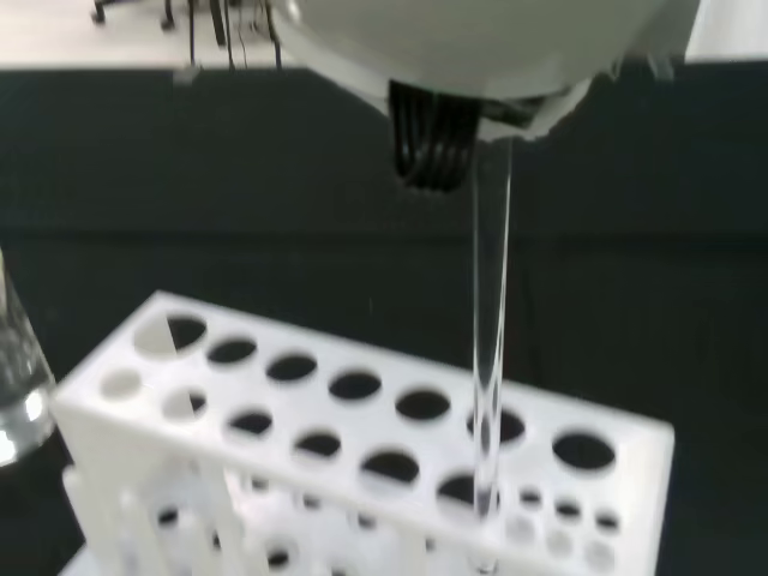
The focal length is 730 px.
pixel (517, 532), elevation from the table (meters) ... 0.09
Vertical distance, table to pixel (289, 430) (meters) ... 0.09
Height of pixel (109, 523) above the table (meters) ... 0.04
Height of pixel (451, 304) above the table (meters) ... 0.00
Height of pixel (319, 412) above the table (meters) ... 0.09
